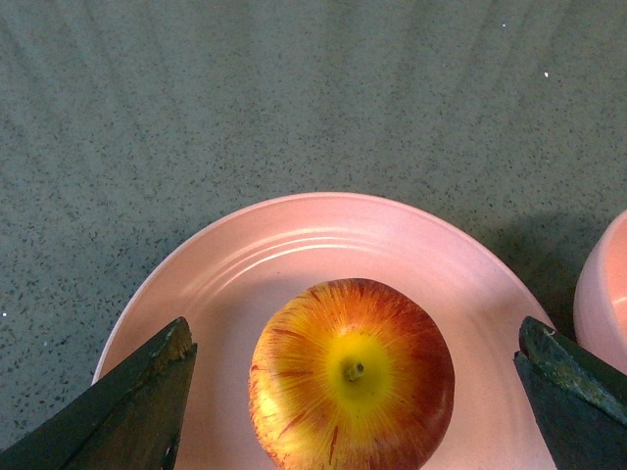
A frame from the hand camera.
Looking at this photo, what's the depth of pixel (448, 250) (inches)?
~7.8 in.
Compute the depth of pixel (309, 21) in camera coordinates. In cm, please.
~38.1 cm.
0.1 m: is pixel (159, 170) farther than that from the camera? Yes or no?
Yes.
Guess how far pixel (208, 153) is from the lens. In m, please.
~0.263 m.
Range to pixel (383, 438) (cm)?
~10.7 cm.
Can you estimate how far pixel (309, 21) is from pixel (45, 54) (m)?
~0.235 m.
